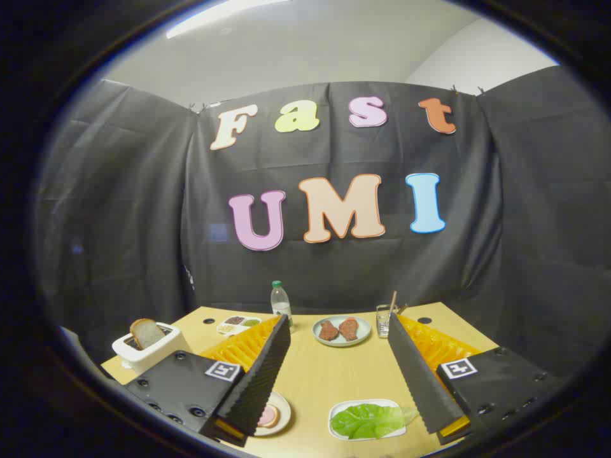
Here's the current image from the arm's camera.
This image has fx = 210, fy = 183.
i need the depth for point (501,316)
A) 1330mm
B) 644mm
B

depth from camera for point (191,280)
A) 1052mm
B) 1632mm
A

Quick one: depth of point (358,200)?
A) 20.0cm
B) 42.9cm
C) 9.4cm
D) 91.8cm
D

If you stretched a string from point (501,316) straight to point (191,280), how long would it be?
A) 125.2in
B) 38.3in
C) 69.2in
C

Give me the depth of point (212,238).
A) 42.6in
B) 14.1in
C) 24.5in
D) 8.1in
A

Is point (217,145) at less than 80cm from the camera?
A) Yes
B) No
B

